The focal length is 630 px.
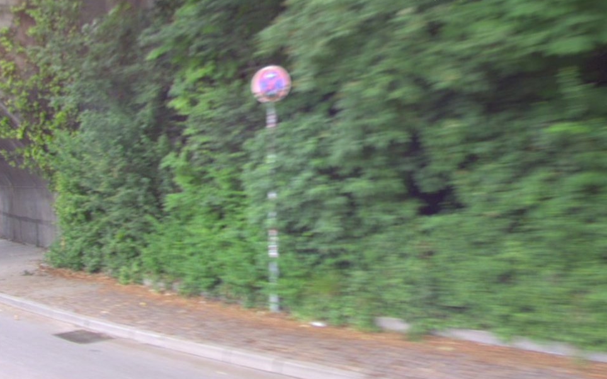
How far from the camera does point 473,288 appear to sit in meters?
6.01

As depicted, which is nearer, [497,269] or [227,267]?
[497,269]

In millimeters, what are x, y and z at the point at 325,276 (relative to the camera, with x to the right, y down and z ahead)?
(248, 1008, 7484)

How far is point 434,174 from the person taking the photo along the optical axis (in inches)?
268

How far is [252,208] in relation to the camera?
807 cm

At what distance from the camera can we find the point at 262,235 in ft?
27.2

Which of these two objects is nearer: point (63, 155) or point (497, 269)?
point (497, 269)

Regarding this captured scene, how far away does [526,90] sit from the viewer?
6056mm

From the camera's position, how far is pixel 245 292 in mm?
8079

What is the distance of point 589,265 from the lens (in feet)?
18.5

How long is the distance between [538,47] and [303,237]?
367 cm

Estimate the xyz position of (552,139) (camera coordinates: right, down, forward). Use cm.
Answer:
(226, -44, 588)

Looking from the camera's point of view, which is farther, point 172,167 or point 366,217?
point 172,167

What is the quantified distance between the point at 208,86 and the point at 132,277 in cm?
337

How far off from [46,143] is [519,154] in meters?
11.6

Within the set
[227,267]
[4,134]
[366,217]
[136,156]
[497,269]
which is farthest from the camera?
[4,134]

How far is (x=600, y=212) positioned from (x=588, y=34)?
148 cm

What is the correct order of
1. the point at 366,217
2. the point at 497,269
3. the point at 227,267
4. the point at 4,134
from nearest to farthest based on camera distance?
the point at 497,269 → the point at 366,217 → the point at 227,267 → the point at 4,134

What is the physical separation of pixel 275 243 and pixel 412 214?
1.96 metres

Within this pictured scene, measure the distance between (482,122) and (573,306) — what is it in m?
1.79

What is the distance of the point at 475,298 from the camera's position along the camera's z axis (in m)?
5.92

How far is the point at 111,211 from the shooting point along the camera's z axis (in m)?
10.9

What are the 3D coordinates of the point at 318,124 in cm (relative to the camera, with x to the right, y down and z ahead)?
(16, -72, 721)
